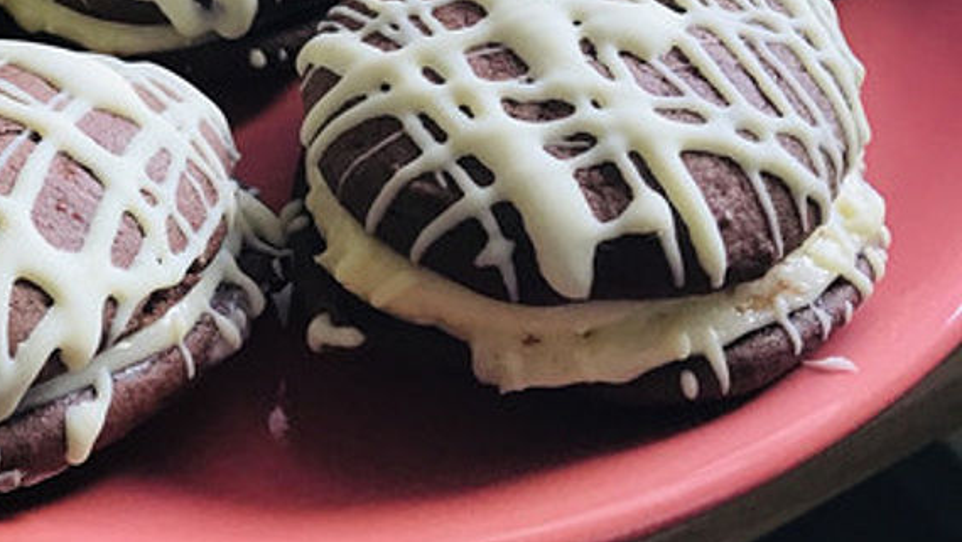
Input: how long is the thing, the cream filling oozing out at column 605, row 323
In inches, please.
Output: About 2.6 inches.
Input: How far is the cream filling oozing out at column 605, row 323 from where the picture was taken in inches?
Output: About 13.1 inches.
